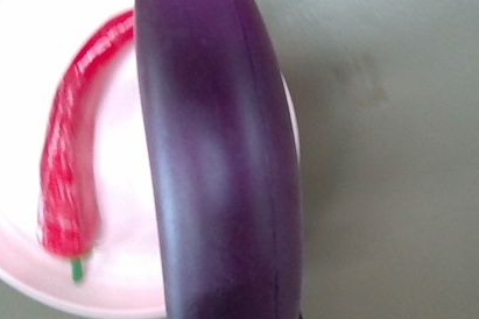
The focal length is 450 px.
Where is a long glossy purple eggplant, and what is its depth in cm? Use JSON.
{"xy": [219, 132], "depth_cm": 8.6}
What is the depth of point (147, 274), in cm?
26.8
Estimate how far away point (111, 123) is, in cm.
24.9
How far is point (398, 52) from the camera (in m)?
0.238
